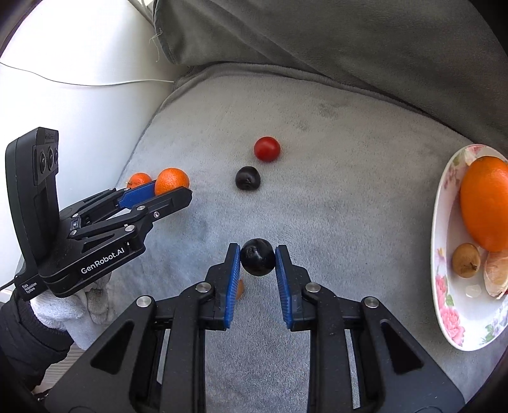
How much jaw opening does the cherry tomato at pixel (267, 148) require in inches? 1.0
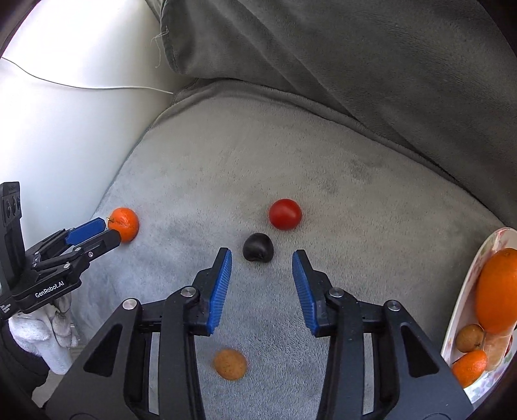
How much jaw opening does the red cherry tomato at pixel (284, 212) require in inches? 1.0
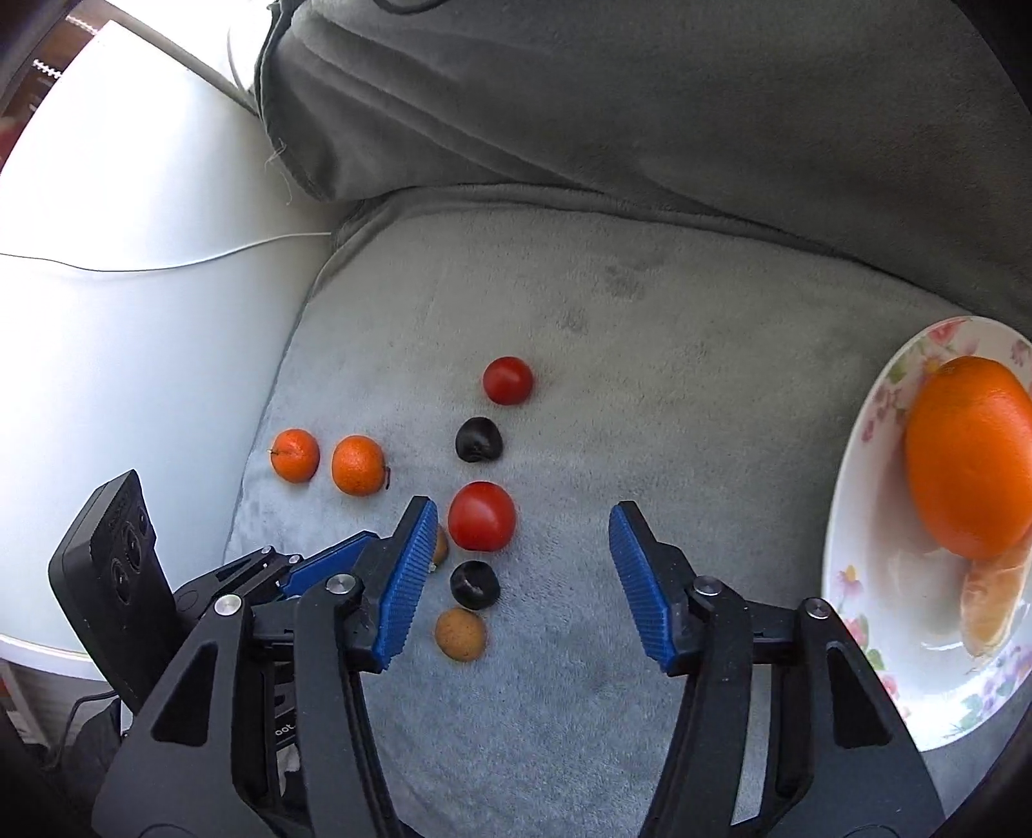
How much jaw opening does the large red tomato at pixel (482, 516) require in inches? 1.2
